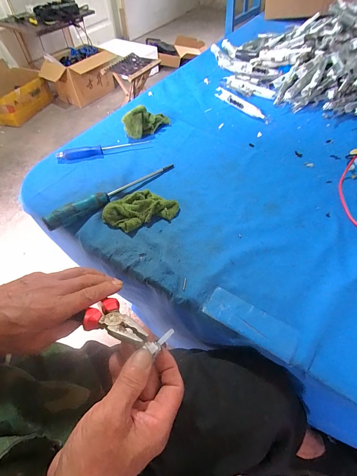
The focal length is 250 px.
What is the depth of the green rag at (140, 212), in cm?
41.2
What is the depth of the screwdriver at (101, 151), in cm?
52.6
